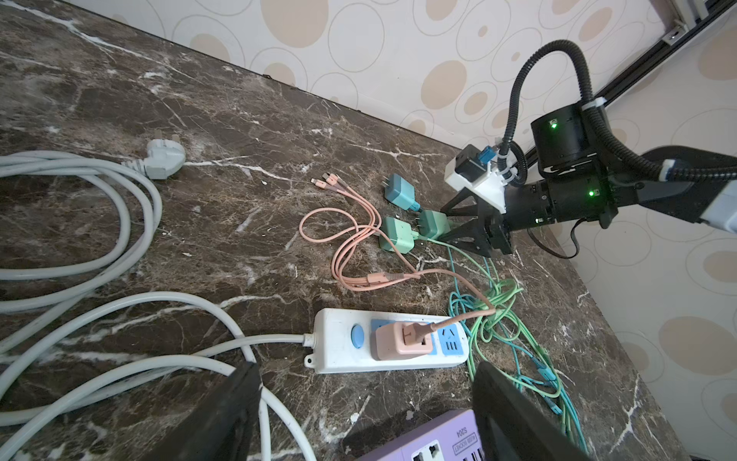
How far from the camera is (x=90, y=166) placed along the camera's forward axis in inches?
8.60

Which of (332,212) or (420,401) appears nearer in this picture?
(420,401)

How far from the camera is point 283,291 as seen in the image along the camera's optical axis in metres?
0.27

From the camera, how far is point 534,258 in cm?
57.6

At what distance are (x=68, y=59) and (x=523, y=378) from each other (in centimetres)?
66.1

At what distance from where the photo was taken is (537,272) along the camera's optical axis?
55.1 cm

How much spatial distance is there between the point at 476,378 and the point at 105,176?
0.33m

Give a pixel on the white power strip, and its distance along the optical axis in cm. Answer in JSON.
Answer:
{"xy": [339, 339], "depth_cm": 24.2}

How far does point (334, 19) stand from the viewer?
17.08 inches

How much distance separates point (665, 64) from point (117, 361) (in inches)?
41.82

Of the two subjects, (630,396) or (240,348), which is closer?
(240,348)

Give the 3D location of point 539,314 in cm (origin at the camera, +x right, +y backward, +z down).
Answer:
(32.1, -47.4, 14.5)

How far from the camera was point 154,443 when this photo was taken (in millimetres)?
175

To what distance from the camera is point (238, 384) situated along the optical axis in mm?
80

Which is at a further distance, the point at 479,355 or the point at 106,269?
the point at 479,355

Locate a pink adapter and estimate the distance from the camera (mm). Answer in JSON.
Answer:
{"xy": [398, 339], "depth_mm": 219}

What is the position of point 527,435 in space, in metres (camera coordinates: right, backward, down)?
(0.041, -0.064, 0.048)

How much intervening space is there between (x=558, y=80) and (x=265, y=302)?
0.79 metres

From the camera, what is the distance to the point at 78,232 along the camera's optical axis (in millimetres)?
212
